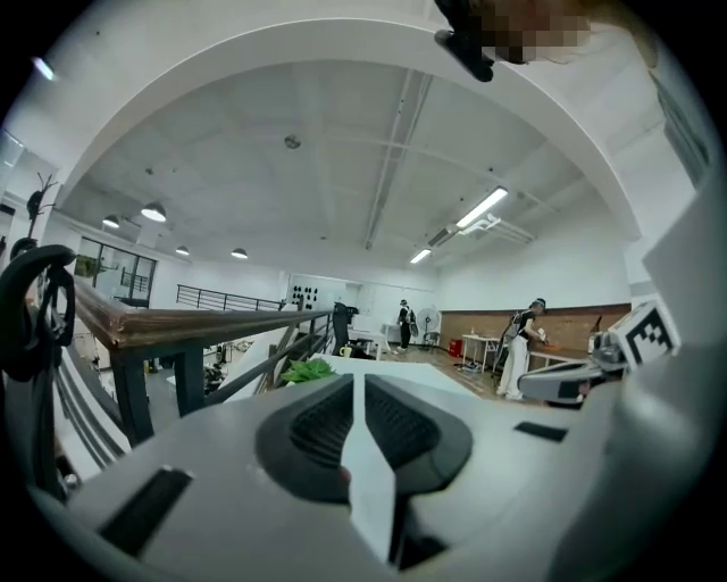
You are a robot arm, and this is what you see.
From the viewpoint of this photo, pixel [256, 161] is 2.46 m away.
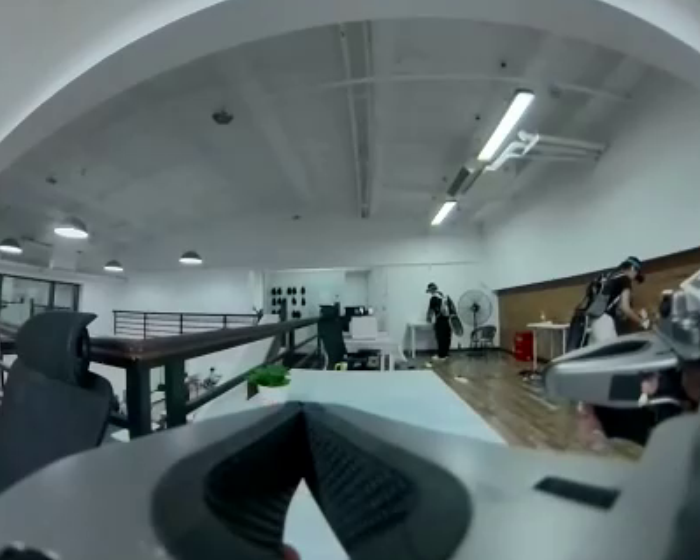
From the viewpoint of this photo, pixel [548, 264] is 3.99 m away.
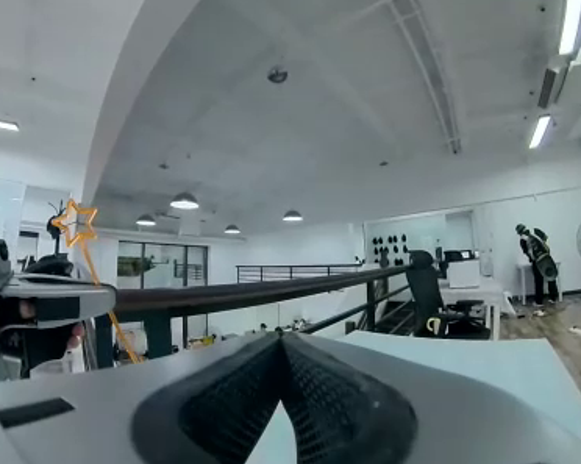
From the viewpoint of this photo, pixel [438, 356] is 0.66 m away.
